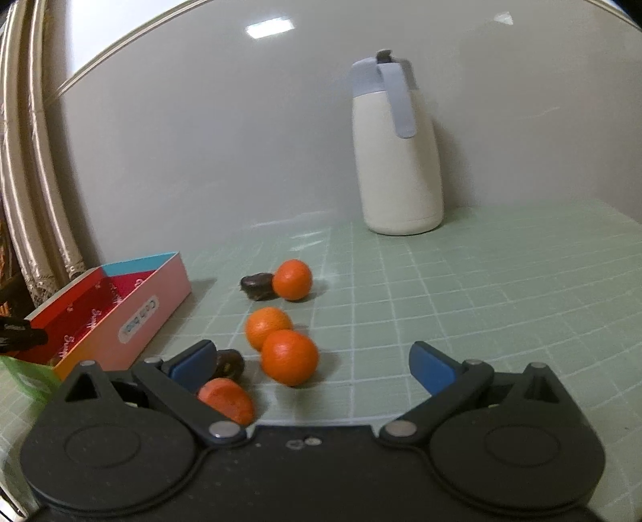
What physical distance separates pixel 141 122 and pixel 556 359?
2.492 feet

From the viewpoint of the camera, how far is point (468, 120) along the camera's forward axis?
43.0 centimetres

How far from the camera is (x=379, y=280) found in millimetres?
312

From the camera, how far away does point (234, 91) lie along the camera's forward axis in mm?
469

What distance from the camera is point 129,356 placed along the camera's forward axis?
241 mm

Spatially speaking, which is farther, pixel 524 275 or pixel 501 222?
pixel 501 222

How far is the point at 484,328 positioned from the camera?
205 mm

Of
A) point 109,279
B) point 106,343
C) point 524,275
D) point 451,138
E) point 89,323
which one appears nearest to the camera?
point 106,343

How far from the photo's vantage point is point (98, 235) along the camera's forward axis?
2.126 ft

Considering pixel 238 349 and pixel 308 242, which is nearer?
pixel 238 349

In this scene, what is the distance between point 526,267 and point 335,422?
0.262 meters

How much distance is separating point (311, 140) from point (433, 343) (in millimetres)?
418

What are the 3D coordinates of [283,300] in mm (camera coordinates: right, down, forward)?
(-31, 27, 312)

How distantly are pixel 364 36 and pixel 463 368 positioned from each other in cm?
54.5

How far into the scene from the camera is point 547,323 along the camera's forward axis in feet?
0.605

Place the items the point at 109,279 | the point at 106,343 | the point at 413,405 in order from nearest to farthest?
the point at 413,405 < the point at 106,343 < the point at 109,279

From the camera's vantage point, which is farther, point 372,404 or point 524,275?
point 524,275

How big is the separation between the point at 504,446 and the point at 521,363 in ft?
0.515

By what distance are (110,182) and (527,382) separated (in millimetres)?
800

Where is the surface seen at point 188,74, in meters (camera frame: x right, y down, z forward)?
(-0.249, -0.398, 0.460)

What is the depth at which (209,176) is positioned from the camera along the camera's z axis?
54.7cm

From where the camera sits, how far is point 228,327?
0.926 ft

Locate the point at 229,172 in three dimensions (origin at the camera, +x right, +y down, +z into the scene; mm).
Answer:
(-161, -197, 537)
